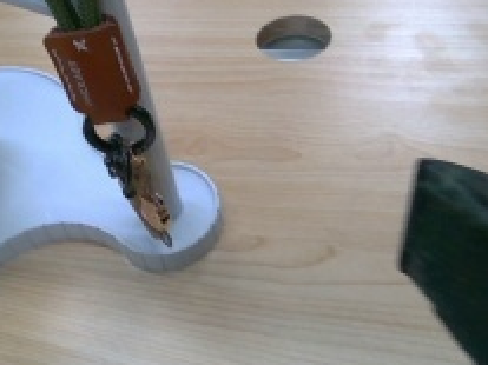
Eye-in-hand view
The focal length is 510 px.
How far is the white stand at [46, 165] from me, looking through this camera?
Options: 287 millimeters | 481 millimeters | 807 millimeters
287 millimeters

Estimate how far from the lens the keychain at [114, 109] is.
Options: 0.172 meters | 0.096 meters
0.172 meters

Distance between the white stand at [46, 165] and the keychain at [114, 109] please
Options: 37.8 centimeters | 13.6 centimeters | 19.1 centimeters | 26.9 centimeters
13.6 centimeters

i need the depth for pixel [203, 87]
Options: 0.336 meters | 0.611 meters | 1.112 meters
0.336 meters

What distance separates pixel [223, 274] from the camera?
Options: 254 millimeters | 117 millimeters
254 millimeters

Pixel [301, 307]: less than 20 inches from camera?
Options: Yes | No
Yes

